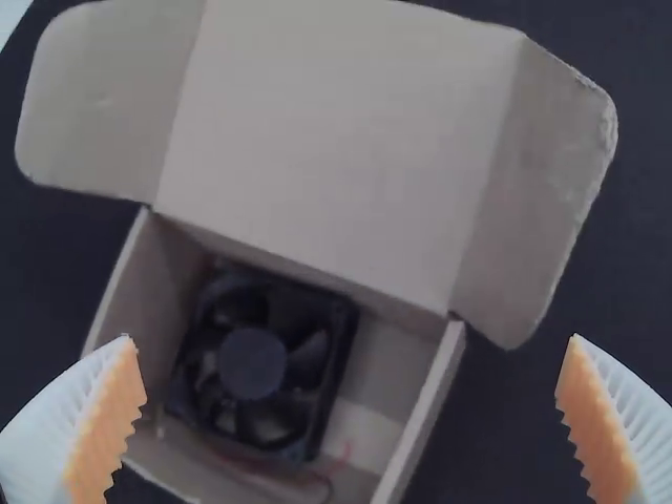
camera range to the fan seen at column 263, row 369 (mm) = 315
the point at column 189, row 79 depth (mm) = 271
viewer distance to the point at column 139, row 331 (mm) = 315
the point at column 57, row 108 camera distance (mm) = 234
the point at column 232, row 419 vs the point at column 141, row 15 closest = point at column 141, row 15
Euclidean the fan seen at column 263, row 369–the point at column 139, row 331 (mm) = 76
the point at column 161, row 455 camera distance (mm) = 293
